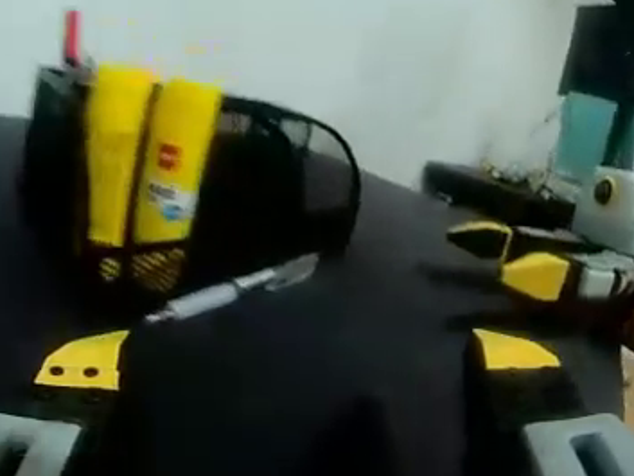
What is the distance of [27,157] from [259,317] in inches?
7.40

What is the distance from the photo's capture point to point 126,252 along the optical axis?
158 millimetres

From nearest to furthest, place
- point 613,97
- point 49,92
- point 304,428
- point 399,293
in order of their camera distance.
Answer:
point 304,428, point 49,92, point 399,293, point 613,97

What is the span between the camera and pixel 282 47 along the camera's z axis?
0.68 metres

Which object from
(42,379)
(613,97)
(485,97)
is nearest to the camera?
(42,379)

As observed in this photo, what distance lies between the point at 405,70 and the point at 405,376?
0.97 metres

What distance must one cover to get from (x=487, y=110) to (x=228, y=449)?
1.62 metres

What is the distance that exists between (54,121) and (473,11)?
134.8cm

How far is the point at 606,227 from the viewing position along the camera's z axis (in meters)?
0.24

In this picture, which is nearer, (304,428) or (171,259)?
(304,428)

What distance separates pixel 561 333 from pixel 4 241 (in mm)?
402

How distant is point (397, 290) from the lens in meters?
0.28

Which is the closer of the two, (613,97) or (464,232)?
(464,232)

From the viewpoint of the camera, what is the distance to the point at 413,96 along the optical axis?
1.05 m

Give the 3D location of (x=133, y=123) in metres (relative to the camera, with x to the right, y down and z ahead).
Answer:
(-0.084, -0.050, 0.154)

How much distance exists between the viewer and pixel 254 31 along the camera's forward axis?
0.61 m

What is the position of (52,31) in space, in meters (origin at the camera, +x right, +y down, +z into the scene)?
(-0.367, -0.266, 0.371)

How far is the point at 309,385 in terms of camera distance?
0.16 metres

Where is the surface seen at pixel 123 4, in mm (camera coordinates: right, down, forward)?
(-289, -331, 427)

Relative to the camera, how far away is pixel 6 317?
12.3cm

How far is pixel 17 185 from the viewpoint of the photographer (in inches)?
8.95

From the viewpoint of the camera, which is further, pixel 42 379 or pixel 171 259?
pixel 171 259

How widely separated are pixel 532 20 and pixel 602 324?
5.876 ft
